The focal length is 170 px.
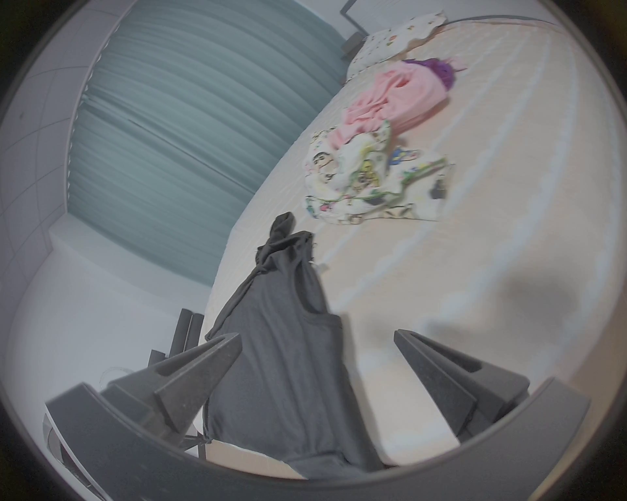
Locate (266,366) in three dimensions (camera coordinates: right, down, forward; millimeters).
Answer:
(-70, 177, 223)

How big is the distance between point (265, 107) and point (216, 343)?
5.599 feet

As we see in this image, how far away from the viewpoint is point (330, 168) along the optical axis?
0.299 metres

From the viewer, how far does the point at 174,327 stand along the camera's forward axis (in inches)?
67.09

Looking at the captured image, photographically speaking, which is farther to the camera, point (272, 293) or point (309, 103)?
point (309, 103)

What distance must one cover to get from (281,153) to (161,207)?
57.50 inches

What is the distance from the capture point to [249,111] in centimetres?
113.8

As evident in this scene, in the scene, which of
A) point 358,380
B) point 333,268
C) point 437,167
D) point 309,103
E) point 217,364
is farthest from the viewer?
point 309,103

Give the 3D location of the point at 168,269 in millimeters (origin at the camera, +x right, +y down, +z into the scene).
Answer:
(-2080, 262, 1969)

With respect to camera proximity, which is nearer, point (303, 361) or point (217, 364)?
point (217, 364)

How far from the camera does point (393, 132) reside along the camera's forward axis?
231 mm

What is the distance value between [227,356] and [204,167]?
182.3cm

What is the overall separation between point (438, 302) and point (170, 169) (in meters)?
2.058

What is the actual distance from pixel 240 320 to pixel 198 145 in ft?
5.386

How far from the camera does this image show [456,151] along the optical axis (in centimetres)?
14.7

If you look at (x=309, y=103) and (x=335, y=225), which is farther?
(x=309, y=103)

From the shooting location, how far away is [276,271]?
344 mm

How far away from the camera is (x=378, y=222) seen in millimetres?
207

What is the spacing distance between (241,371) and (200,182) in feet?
5.793

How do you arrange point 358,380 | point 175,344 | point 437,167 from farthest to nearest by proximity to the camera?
point 175,344, point 437,167, point 358,380

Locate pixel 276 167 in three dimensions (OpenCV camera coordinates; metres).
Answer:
(-0.270, -0.612, 1.151)

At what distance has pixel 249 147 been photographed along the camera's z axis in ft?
4.399

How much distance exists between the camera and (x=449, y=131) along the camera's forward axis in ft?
0.531
